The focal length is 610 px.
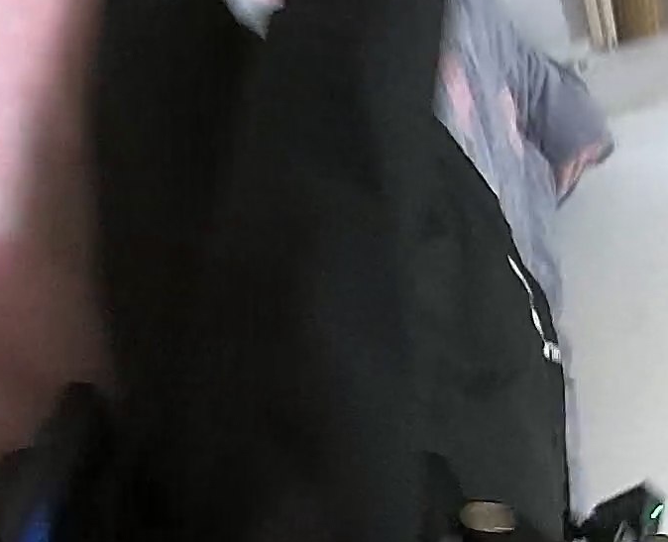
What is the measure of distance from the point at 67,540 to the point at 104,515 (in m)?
0.016

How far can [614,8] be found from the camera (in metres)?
1.157

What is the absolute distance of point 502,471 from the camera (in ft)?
0.760

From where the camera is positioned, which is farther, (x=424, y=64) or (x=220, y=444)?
(x=424, y=64)

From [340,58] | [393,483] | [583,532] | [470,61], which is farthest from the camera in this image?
[470,61]

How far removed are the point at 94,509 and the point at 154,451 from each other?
0.055 feet

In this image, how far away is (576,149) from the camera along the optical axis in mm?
1213

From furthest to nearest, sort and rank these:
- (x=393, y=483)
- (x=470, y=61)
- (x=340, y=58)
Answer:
(x=470, y=61) → (x=340, y=58) → (x=393, y=483)

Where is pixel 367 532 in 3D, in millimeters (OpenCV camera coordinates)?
(6, 37, 83)

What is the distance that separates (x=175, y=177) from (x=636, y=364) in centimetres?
132.0

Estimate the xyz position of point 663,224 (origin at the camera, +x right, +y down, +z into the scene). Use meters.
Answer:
(0.782, -0.097, 1.294)

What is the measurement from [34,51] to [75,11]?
26mm

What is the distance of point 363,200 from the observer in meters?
0.106

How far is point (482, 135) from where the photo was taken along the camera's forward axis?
85.3 cm

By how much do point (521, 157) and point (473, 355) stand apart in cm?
100.1

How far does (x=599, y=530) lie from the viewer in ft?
1.611

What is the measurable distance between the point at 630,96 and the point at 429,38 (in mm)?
1327

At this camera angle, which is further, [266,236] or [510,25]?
[510,25]

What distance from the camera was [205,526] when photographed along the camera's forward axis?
8.6 cm

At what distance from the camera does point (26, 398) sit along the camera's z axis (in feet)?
0.372

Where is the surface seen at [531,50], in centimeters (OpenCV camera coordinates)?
(43.5, -45.7, 120.4)

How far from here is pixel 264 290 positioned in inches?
3.85
